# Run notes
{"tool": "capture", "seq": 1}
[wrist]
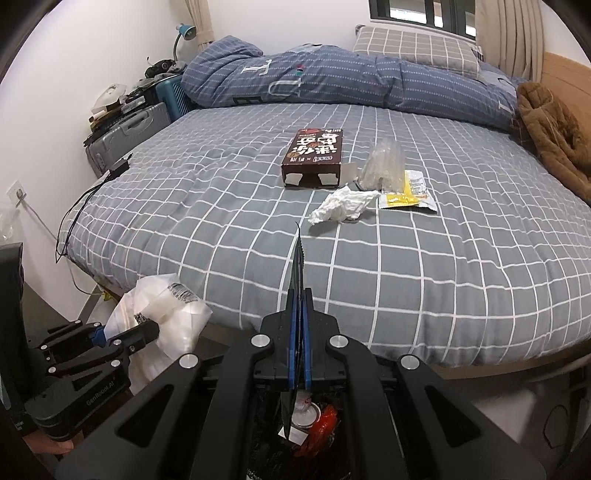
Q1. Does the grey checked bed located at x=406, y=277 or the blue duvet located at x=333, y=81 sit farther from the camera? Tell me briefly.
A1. It would be the blue duvet.

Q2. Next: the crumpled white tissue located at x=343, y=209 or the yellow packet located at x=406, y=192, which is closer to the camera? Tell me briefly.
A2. Going with the crumpled white tissue.

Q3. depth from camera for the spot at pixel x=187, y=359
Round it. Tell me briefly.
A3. It's about 6 centimeters away.

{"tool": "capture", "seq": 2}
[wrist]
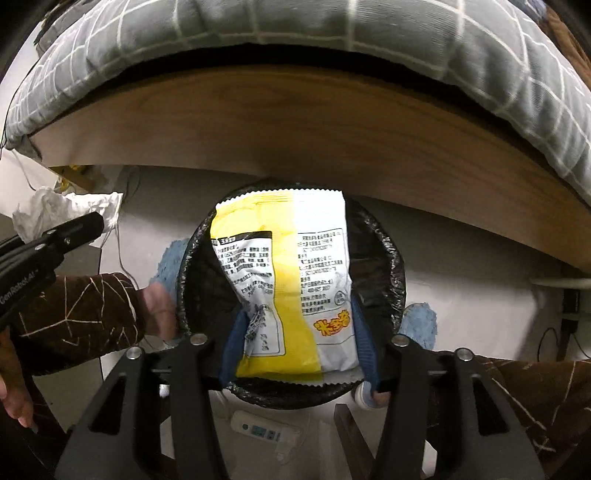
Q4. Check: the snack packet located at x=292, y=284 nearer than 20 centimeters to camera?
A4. Yes

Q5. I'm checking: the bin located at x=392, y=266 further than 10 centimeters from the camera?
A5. Yes

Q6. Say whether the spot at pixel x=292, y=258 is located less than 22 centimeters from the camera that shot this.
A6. Yes

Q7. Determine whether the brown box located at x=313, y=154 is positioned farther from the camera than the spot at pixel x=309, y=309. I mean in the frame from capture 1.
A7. Yes

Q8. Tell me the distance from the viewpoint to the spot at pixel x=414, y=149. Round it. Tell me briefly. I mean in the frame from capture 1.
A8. 44 centimeters.

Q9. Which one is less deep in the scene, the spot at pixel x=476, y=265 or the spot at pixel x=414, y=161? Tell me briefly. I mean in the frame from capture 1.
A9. Going with the spot at pixel x=476, y=265.

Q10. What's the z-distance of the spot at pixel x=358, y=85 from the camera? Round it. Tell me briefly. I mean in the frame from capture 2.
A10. Roughly 12 centimeters from the viewpoint.

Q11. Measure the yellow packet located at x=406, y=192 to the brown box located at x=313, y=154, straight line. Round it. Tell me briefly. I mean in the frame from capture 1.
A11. 15 centimeters

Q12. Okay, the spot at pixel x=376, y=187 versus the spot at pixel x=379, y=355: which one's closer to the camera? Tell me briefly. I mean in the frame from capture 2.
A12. The spot at pixel x=379, y=355, by the look of it.

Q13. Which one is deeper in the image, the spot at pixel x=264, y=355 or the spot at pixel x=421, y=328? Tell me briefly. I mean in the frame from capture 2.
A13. the spot at pixel x=421, y=328

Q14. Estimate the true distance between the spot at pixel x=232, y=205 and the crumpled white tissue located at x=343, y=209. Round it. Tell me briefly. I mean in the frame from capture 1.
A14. Straight line: 17 centimeters.

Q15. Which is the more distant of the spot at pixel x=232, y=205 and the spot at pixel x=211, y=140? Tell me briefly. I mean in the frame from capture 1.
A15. The spot at pixel x=211, y=140, it's more distant.

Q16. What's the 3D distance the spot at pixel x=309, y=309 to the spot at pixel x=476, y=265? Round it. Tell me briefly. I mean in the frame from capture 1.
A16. 24 centimeters

